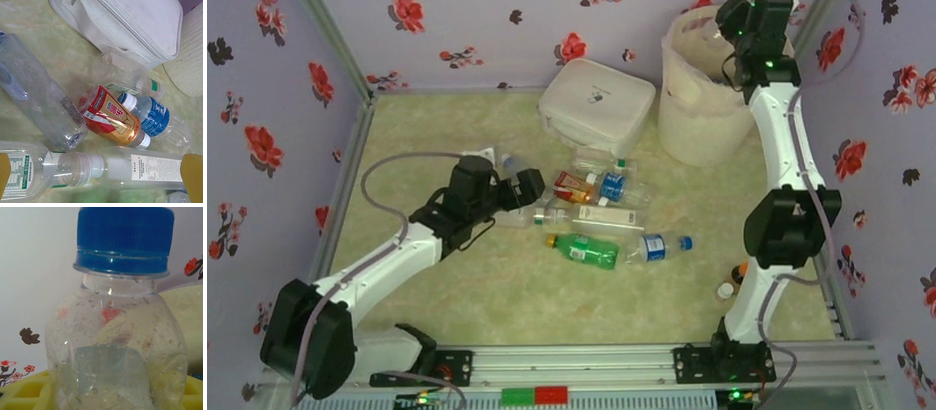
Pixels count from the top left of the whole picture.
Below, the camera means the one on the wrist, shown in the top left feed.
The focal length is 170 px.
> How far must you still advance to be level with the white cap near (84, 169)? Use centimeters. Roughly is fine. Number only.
7
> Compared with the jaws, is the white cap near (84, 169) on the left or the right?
left
